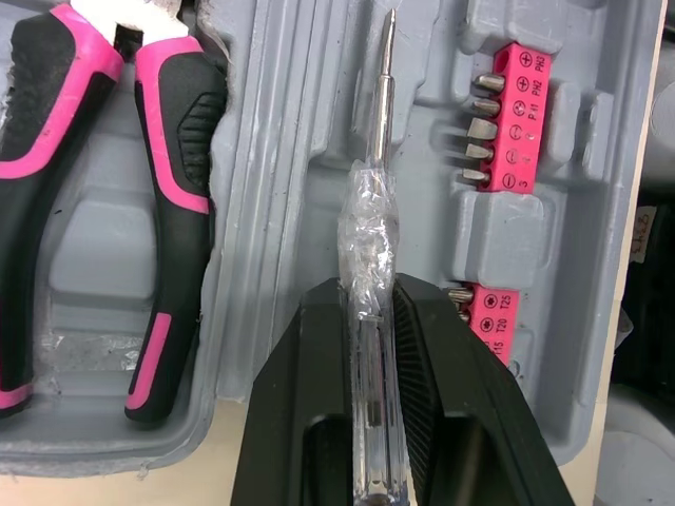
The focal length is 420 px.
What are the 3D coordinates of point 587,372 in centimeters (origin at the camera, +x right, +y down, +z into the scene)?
(8.9, 4.1, 14.4)

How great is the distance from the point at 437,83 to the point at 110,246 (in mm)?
108

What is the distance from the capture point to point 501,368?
67mm

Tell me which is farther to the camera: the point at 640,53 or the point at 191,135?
the point at 640,53

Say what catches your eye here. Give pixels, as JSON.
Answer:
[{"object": "small clear-handled screwdriver", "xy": [369, 226]}]

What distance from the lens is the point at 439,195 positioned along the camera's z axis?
0.13m

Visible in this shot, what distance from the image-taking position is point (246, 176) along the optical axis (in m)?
0.11

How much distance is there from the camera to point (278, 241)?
0.387 feet

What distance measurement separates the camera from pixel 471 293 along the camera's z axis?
0.433 ft

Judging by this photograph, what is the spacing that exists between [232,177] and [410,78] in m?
0.06

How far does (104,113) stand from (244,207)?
4.6cm

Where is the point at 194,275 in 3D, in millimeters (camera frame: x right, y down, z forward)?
(-37, 6, 111)

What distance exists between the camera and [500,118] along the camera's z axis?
128 mm

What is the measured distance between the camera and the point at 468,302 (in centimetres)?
13.4

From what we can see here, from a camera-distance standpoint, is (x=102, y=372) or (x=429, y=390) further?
(x=102, y=372)

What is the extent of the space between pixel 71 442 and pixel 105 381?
0.056ft

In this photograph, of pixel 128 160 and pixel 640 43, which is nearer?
pixel 128 160

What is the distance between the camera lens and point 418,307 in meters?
0.08
